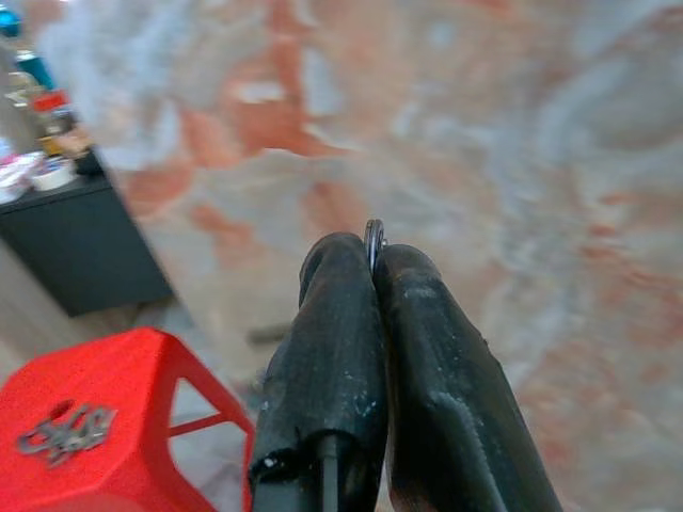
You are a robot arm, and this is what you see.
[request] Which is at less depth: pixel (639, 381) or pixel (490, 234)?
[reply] pixel (490, 234)
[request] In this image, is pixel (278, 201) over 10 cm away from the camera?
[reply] Yes
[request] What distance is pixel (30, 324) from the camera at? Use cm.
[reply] 102.1
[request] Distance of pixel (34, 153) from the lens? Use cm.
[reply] 115.5
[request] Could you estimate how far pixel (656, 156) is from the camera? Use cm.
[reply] 25.3
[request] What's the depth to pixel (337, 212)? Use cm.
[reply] 26.4
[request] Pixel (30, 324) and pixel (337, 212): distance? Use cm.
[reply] 106.9
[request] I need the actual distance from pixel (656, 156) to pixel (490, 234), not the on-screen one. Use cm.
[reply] 10.4
